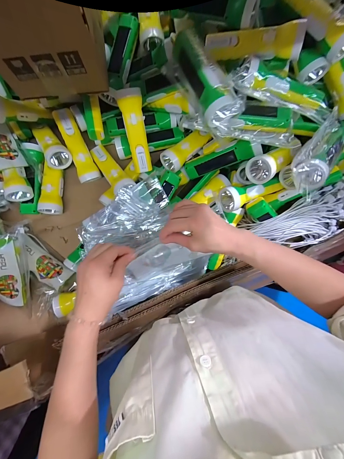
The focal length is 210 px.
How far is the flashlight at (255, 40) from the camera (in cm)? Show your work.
Edges: (205, 49), (305, 33)
Real size: about 18.2 cm
Size in the image = sqrt((305 - 205)^2 + (49 - 33)^2) = 101 px
Depth = focal length * real size / size in the image = 210 * 18.2 / 101 = 37.8 cm
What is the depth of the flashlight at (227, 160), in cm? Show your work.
Edges: (184, 170), (259, 144)
Real size: about 17.9 cm
Size in the image = sqrt((259 - 184)^2 + (170 - 144)^2) = 79 px
Depth = focal length * real size / size in the image = 210 * 17.9 / 79 = 47.6 cm
